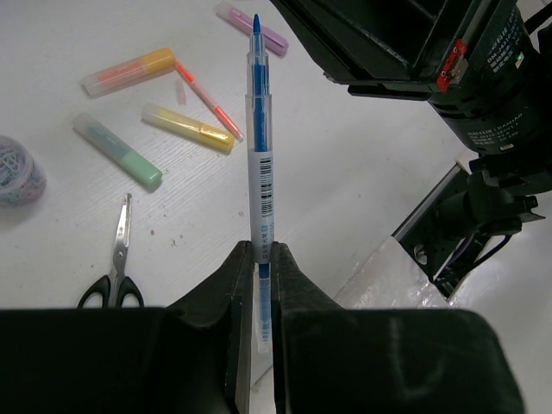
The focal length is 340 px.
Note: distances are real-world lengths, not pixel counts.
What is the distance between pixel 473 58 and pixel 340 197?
13.78 inches

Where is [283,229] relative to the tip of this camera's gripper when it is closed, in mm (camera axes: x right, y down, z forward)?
(12, 7, 292)

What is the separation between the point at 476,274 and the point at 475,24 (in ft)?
1.581

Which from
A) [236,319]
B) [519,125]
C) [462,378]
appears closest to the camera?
[462,378]

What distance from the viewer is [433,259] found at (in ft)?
1.640

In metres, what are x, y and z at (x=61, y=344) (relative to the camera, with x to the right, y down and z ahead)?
(-0.021, 0.013, 0.032)

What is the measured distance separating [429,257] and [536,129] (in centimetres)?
32.3

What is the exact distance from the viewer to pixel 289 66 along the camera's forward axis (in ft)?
1.697

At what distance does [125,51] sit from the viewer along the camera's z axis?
0.439 meters

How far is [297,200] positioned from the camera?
1.508ft

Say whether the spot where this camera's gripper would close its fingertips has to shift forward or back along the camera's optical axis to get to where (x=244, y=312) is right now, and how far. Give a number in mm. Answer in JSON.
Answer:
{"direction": "back", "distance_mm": 62}

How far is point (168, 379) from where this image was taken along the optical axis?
41 millimetres

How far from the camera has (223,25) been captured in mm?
500

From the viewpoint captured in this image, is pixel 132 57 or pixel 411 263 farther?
pixel 411 263

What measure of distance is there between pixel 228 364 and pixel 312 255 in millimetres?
386

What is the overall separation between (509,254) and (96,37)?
0.695 metres

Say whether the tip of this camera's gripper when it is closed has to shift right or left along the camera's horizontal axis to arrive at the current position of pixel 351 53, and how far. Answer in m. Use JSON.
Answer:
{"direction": "right", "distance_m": 0.036}

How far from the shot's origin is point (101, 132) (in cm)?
39.2

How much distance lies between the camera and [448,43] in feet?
0.419

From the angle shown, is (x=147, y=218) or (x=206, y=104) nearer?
(x=147, y=218)

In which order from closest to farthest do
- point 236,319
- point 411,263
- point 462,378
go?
point 462,378 < point 236,319 < point 411,263

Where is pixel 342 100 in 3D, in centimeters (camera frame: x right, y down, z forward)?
(10.2, -17.6, 53.3)

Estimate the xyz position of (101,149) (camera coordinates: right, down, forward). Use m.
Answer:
(-0.208, -0.073, 0.394)

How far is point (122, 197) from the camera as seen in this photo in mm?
389

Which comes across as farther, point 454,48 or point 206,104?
point 206,104

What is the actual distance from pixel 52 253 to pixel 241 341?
0.353m

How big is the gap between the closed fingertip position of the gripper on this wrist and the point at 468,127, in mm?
149
